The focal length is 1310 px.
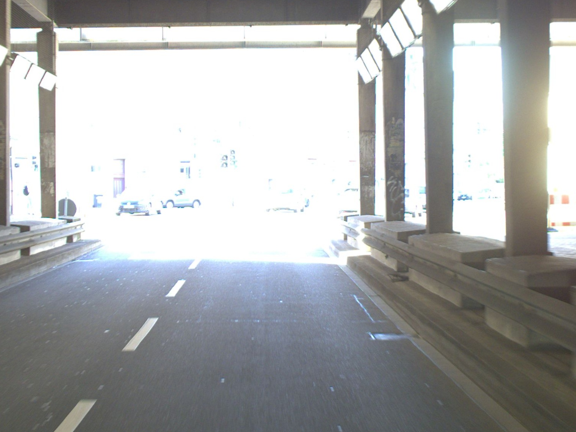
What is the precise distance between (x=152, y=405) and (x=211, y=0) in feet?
79.8

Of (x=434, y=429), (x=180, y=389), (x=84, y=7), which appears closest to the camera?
(x=434, y=429)

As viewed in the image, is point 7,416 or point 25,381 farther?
point 25,381

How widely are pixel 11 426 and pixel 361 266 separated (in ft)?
53.1

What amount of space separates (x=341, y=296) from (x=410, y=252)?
61.3 inches

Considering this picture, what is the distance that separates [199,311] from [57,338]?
309 centimetres

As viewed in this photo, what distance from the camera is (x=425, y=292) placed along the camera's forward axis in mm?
17071

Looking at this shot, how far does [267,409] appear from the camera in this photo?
30.5ft

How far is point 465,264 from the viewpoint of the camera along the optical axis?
47.2 feet

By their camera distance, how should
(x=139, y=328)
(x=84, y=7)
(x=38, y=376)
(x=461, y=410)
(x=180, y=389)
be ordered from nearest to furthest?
1. (x=461, y=410)
2. (x=180, y=389)
3. (x=38, y=376)
4. (x=139, y=328)
5. (x=84, y=7)

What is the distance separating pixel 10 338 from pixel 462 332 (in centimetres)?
498

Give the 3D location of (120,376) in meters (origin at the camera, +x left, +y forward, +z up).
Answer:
(1.39, 10.85, -1.32)

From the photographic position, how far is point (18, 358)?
12.1m

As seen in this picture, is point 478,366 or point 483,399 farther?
point 478,366

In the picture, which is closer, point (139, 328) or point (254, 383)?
point (254, 383)

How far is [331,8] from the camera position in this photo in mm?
32834

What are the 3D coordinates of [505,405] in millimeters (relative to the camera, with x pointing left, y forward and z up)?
(-1573, 9518, -1363)

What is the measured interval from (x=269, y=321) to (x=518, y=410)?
6.69 meters

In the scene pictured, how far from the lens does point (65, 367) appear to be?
1147cm

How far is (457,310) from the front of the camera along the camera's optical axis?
1447 centimetres

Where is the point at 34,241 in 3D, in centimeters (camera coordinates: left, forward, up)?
(493, 2537, -50)

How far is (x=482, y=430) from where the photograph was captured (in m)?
8.55

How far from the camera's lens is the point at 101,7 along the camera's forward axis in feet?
107
